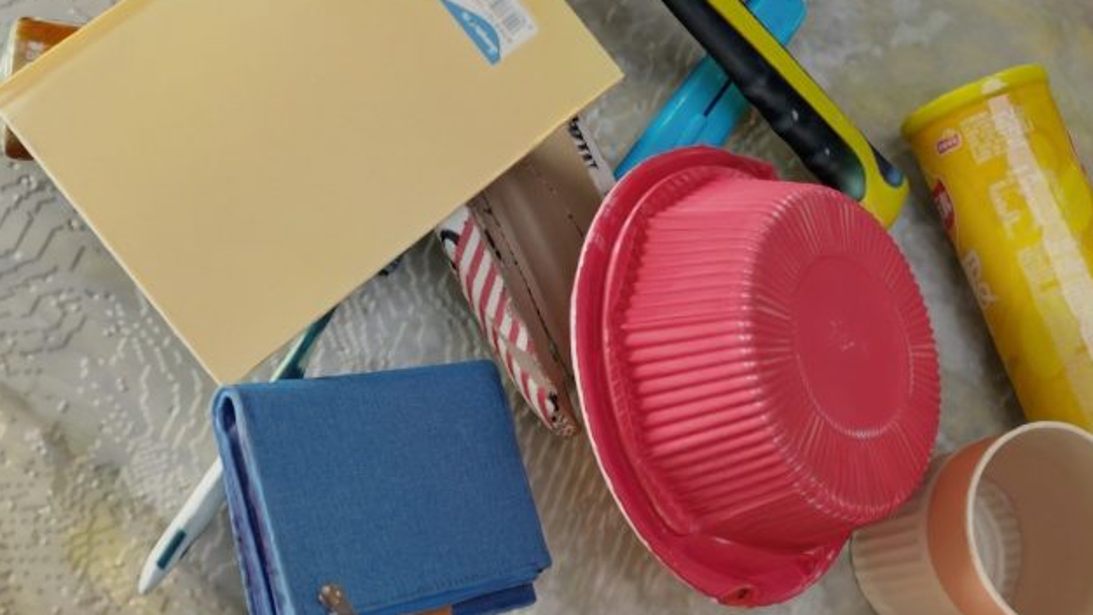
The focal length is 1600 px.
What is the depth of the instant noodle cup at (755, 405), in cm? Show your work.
Edge pixels: (747, 157), (747, 607)
Physical span ≈ 18.2 cm
Span in the image = 607 - 157 = 450 px
Distance = focal length × physical span / span in the image = 1600 × 18.2 / 450 = 64.7 cm
